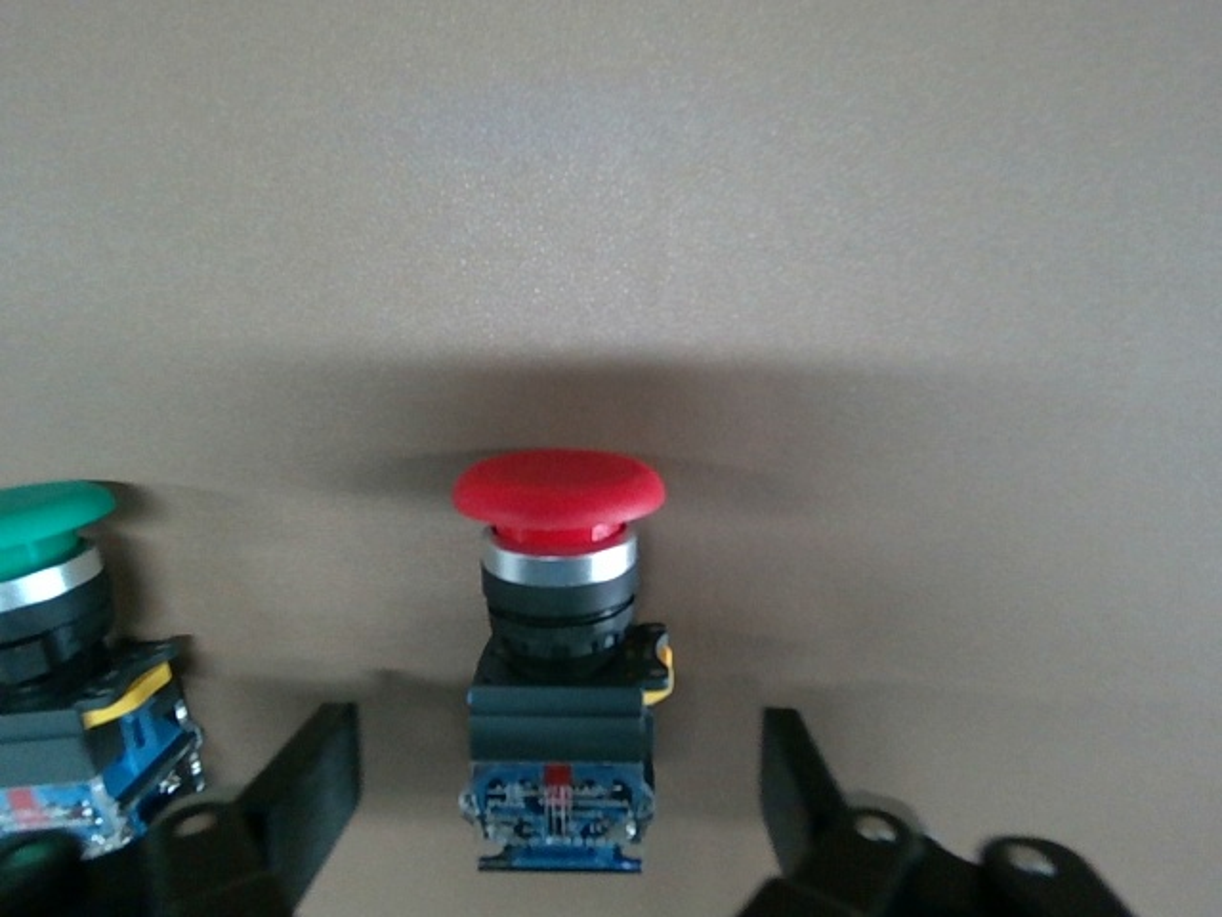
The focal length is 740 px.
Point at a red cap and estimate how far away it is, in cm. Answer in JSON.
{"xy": [548, 501], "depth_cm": 13.0}
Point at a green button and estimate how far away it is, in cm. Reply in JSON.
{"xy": [41, 514], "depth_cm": 13.8}
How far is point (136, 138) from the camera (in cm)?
14.6
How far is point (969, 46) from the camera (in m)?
0.140
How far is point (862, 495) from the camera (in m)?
0.157
